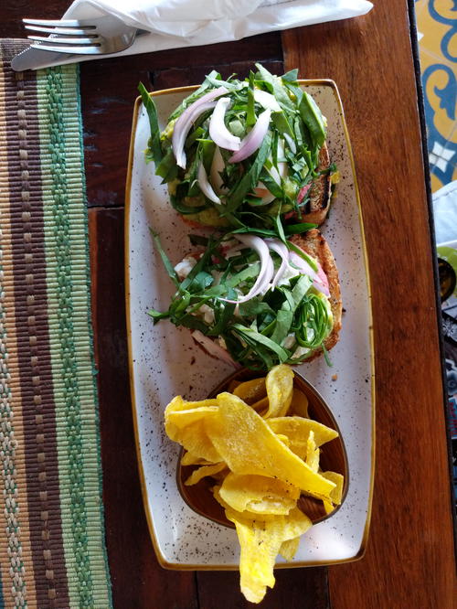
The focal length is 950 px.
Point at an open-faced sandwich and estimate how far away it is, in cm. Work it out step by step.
Location: (244, 154)
Opposite edges: (151, 132), (328, 174)
Apparent span = √((328 − 151)² + (174 − 132)²) = 182 px
True span ≈ 11.7 cm
Depth = focal length × true span ÷ apparent span = 950 × 11.7 ÷ 182 = 61.1 cm
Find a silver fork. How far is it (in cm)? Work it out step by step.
Location: (82, 35)
Opposite edges: (28, 36), (144, 32)
Apparent span = √((144 − 28)² + (36 − 32)²) = 116 px
True span ≈ 8.0 cm
Depth = focal length × true span ÷ apparent span = 950 × 8.0 ÷ 116 = 65.5 cm
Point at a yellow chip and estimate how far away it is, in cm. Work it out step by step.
Location: (258, 448)
Opposite edges: (214, 415), (327, 497)
Apparent span = √((327 − 214)² + (497 − 415)²) = 140 px
True span ≈ 8.7 cm
Depth = focal length × true span ÷ apparent span = 950 × 8.7 ÷ 140 = 59.0 cm
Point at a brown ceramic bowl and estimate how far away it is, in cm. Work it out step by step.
Location: (326, 458)
Opposite edges: (182, 496), (337, 429)
Apparent span = √((337 − 182)² + (496 − 429)²) = 169 px
True span ≈ 11.1 cm
Depth = focal length × true span ÷ apparent span = 950 × 11.1 ÷ 169 = 62.4 cm
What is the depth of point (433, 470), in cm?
65.8
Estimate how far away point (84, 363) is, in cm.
66.3
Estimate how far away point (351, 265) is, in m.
0.653
